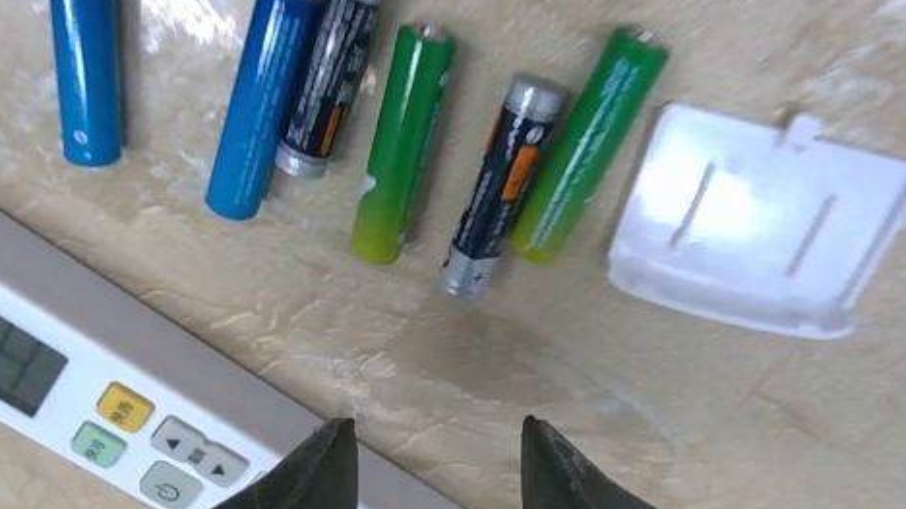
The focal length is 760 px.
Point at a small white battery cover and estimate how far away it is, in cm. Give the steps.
Location: (759, 223)
Endpoints: (636, 175), (879, 260)
Size in the image = √((879 - 636)² + (260 - 175)²) = 257 px
Physical size ≈ 5.0 cm
Depth = focal length × physical size / size in the image = 760 × 5.0 / 257 = 14.8 cm
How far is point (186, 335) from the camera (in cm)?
16.8
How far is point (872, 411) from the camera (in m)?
0.165
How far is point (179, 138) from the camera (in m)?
0.145
